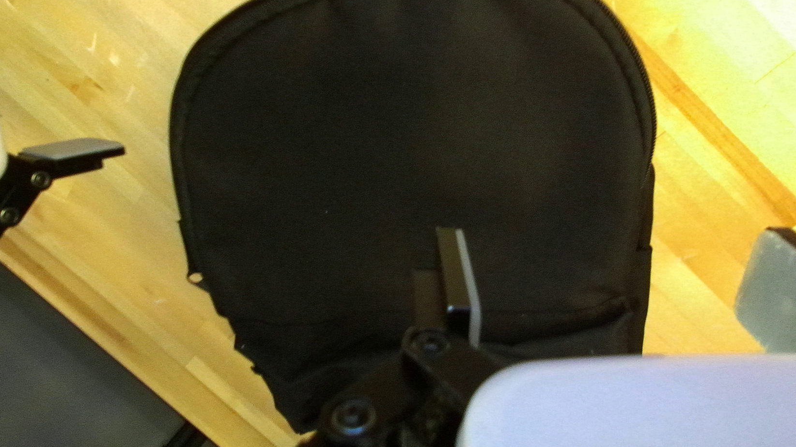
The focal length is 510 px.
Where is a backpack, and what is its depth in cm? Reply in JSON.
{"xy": [412, 124], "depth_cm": 30.7}
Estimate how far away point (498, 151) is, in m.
0.30
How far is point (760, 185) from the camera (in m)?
0.36
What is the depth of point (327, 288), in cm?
35.5
